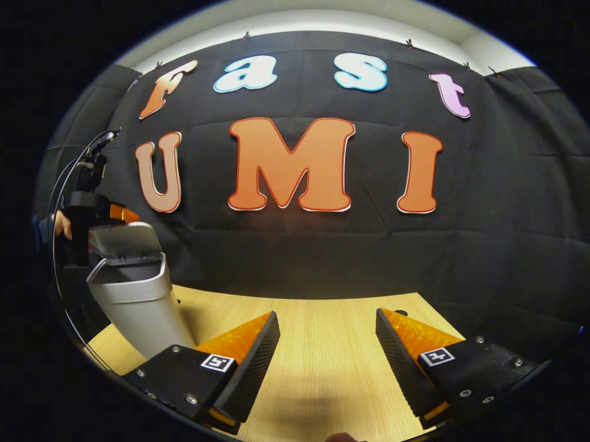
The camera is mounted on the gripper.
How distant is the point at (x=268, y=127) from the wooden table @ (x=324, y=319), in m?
0.68 meters
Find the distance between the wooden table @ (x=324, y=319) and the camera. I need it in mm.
542 millimeters
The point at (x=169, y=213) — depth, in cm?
60 centimeters
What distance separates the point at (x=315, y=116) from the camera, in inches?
19 inches
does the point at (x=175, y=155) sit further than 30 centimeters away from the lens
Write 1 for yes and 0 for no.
1
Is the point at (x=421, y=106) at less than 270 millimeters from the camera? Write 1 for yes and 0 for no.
0
